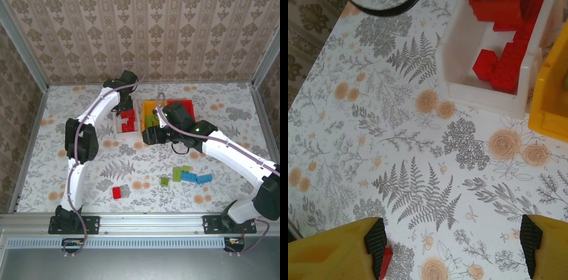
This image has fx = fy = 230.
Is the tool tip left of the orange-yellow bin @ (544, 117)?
yes

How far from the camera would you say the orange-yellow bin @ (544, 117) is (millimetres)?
approximately 246 mm

